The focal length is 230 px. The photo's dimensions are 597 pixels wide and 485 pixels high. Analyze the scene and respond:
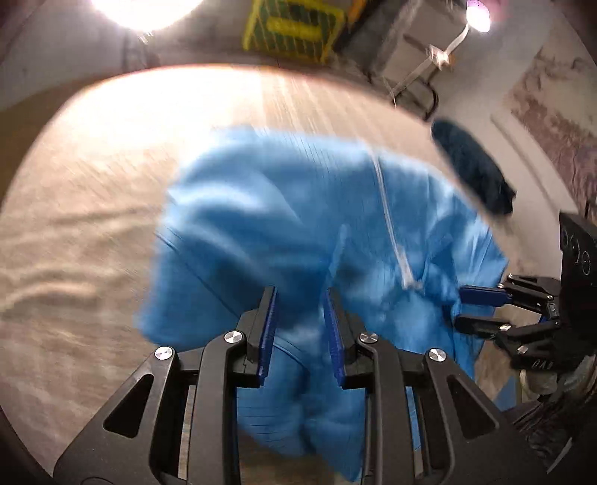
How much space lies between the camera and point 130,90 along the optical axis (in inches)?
10.24

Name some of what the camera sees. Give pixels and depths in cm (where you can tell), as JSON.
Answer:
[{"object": "tan woven bed cover", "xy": [81, 231]}, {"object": "dark blue cloth", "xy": [474, 168], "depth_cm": 38.9}, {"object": "blue zip-front garment", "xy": [269, 224], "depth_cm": 17.0}]

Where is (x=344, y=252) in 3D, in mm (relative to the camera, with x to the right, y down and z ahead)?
(36, 14, 181)

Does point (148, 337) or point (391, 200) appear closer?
point (148, 337)

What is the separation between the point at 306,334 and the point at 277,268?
0.052 metres

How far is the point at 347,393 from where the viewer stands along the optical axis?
0.136 metres

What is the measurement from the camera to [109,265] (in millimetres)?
147

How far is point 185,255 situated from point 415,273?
194 millimetres

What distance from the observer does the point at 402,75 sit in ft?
4.036

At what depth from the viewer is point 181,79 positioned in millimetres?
307

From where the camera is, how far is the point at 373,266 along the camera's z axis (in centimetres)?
18.3

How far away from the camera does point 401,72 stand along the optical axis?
1211mm

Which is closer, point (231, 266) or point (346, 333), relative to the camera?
point (346, 333)

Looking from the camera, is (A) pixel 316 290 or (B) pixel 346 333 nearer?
(B) pixel 346 333

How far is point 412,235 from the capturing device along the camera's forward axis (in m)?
0.215

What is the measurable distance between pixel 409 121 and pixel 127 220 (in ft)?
2.055

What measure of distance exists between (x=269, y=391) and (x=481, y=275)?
23.5 cm

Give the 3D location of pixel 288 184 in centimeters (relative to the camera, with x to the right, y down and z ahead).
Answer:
(-0.9, -4.4, 19.5)
